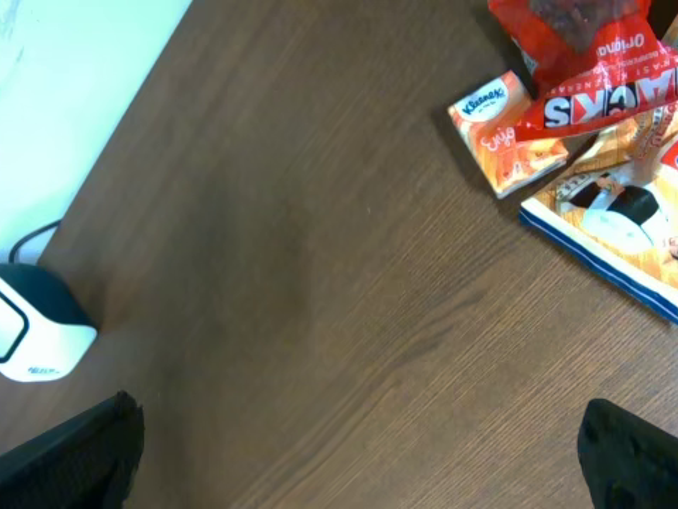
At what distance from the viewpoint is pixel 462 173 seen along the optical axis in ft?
1.15

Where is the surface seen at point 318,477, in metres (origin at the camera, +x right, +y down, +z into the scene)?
(-0.017, 0.191, 0.395)

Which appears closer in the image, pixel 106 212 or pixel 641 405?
pixel 641 405

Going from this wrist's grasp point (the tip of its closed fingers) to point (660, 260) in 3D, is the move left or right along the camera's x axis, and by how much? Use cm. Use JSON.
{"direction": "right", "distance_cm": 18.2}

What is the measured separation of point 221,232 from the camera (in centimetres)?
45.5

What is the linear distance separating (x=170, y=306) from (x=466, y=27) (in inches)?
14.98

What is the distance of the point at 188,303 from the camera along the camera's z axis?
46.9 cm

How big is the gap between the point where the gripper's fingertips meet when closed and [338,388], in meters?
0.31

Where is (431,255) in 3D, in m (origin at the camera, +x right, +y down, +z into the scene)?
(0.073, 0.001, 0.359)

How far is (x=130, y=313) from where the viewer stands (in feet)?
1.66

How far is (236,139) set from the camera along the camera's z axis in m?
0.45

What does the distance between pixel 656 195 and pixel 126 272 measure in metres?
0.49

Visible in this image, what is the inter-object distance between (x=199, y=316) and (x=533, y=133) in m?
0.34

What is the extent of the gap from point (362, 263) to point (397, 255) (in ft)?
0.10

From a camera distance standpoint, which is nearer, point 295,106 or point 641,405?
point 641,405

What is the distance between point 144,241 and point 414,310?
0.31 meters

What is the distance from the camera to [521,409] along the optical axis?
32.5 cm

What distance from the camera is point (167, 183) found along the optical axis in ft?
1.61

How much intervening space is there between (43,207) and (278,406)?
0.37m

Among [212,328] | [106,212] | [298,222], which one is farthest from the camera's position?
[106,212]

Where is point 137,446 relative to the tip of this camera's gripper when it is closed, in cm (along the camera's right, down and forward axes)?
(-4.6, 0.6, 0.3)

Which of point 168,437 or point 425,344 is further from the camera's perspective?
point 168,437

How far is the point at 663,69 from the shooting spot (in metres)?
0.24

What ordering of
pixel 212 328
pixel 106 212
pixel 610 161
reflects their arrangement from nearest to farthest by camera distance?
pixel 610 161 → pixel 212 328 → pixel 106 212

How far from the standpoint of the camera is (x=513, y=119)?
31.0cm

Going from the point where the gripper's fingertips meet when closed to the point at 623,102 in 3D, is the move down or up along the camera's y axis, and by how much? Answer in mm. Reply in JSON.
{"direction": "up", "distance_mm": 122}

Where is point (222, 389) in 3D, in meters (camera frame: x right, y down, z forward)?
(-0.111, 0.129, 0.445)
